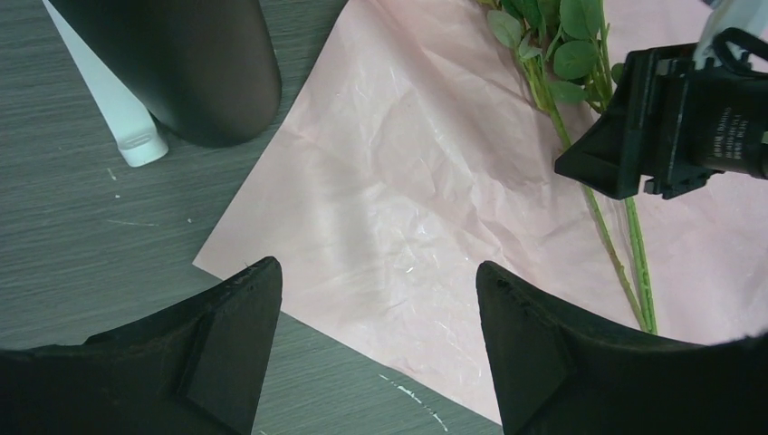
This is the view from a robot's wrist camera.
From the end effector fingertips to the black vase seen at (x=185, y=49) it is 5.2 in.
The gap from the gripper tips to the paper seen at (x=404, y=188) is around 7.7 in.
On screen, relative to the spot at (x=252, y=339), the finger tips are higher.
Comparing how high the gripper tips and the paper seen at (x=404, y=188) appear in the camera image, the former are lower.
